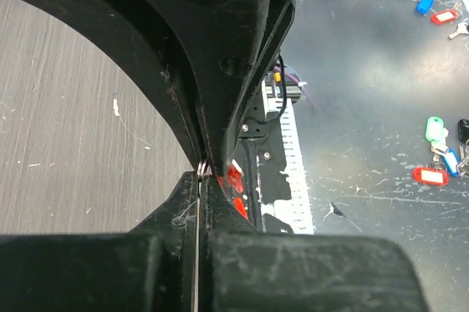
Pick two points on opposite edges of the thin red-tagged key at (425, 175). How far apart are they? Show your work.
Real size ≈ 4.8 cm
Opposite edges: (413, 173), (447, 179)
Size in pixels = sqrt((447 - 413)^2 + (179 - 173)^2) = 35 px
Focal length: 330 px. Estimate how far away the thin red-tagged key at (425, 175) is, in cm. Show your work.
Depth = focal length * real size / size in pixels = 330 * 4.8 / 35 = 45.3 cm
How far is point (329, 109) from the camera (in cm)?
53.1
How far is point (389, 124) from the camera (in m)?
0.52
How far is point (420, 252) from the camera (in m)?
0.44
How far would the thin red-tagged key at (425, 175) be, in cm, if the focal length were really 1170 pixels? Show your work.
Depth = focal length * real size / size in pixels = 1170 * 4.8 / 35 = 160.5 cm
